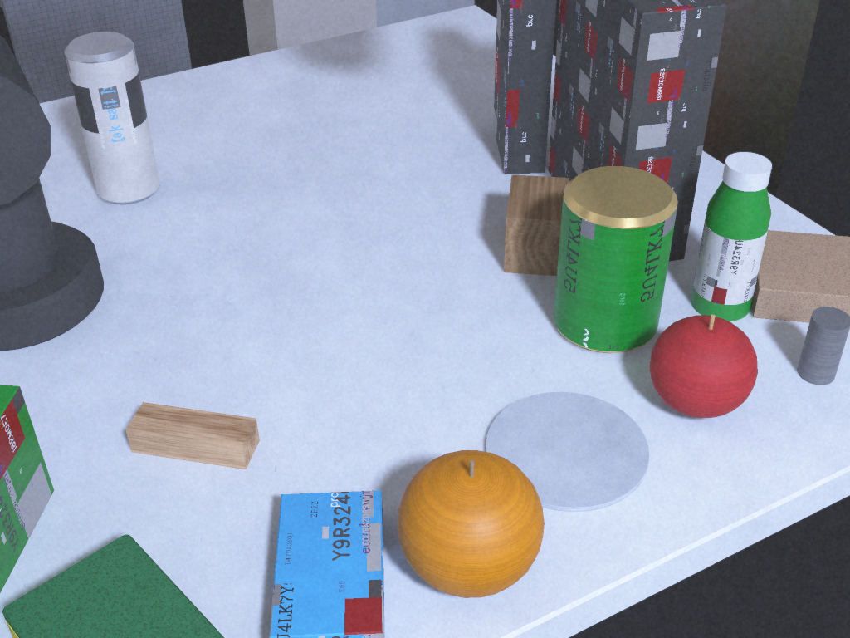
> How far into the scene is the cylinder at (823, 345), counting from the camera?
around 26.9 in
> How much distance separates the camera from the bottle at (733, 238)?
around 28.2 in
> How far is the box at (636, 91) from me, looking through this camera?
around 28.3 in
